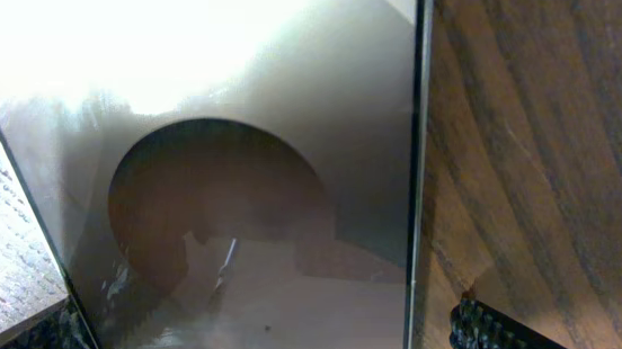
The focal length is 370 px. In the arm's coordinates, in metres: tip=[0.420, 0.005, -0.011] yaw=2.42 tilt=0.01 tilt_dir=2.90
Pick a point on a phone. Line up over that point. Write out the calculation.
Phone: at (204, 112)
Spot straight below the gripper: (279, 318)
Offset right in the image ≈ -0.015 m
Offset up in the image ≈ 0.055 m
Image right, in the arm's axes = (cos(yaw), sin(yaw)) = (cos(2.42), sin(2.42)) = (-0.751, 0.661)
Image up, in the arm's axes = (-sin(yaw), cos(yaw)) = (-0.661, -0.751)
Move = offset right × image right + offset up × image up = -0.015 × (-0.751, 0.661) + 0.055 × (-0.661, -0.751) = (-0.025, -0.051) m
New position = tip + move = (0.420, 0.005) + (-0.025, -0.051) = (0.395, -0.046) m
Distance to move = √((-0.025)² + (-0.051)²) = 0.057 m
Lined up before the move (within 0.02 m)? 0.057 ≥ 0.02, so no
